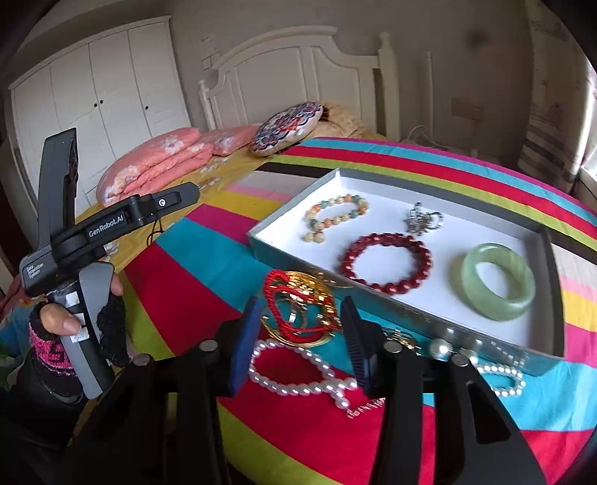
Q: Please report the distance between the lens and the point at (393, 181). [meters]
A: 0.265 m
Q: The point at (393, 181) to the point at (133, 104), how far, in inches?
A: 89.5 in
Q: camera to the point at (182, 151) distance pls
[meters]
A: 1.069 m
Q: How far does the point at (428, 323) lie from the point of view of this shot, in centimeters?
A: 12.7 cm
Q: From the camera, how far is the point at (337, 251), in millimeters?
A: 220 mm
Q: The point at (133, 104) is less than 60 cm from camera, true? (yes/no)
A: no
